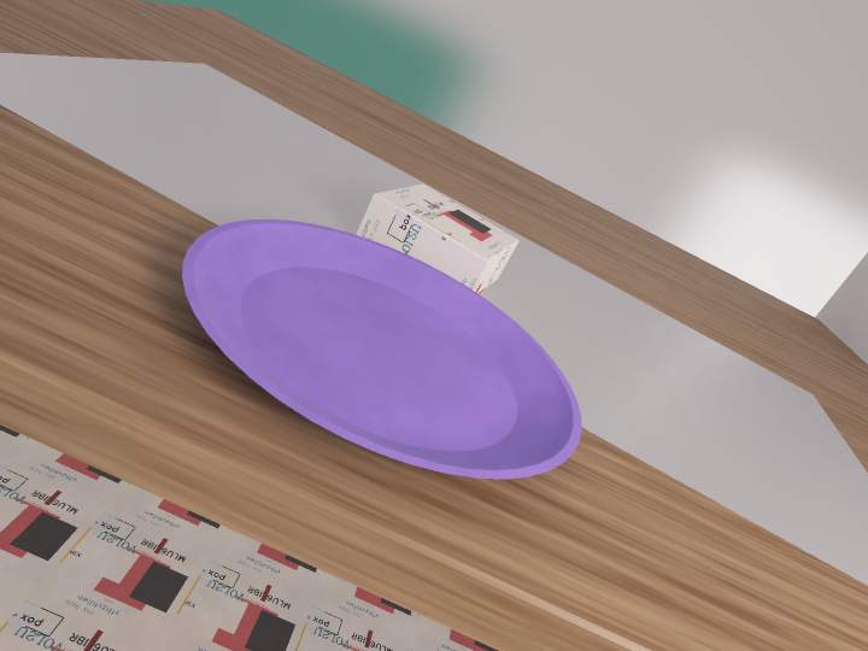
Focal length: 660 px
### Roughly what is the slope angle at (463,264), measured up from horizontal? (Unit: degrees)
90

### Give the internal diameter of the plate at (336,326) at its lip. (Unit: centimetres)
20

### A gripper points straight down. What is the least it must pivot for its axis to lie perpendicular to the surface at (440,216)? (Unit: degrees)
0

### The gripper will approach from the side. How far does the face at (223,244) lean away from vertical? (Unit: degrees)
58

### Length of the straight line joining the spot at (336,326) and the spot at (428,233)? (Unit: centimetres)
12

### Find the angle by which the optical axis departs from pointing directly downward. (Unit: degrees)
66

